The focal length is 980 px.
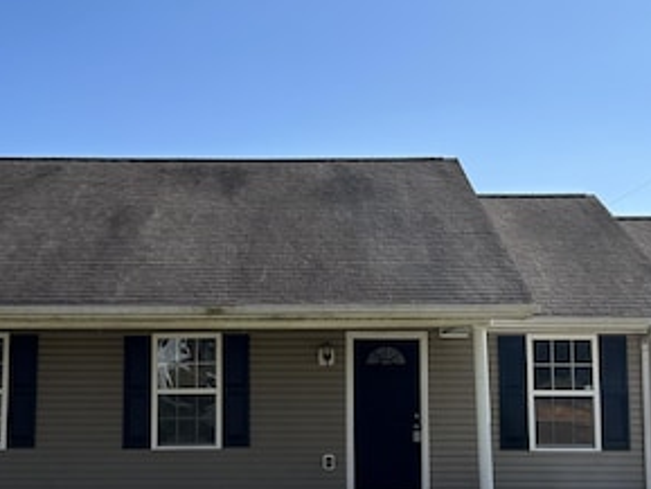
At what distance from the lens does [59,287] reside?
10434mm

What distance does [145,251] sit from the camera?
1137cm

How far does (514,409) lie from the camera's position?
11923 mm

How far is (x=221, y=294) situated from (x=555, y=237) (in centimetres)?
555

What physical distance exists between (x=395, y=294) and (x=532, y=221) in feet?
15.5

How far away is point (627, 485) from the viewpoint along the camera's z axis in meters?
11.8

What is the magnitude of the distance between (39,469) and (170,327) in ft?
7.33

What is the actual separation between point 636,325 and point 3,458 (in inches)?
297

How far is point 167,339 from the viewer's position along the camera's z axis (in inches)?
453

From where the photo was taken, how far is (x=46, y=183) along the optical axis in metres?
13.5

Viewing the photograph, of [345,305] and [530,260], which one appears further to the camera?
[530,260]

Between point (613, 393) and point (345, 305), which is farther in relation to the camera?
point (613, 393)

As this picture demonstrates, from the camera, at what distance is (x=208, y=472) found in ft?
37.0

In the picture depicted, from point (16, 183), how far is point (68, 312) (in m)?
4.16

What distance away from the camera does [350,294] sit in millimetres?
10239

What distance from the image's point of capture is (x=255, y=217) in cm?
1241

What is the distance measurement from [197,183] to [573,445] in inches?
236

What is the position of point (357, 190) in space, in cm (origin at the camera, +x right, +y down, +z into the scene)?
(42, -73, 1337)

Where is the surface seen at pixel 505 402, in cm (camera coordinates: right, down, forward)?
(216, 190, 1190)

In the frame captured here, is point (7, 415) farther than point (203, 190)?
No

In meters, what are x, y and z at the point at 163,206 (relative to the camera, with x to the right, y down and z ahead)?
(-2.12, -0.50, 12.76)
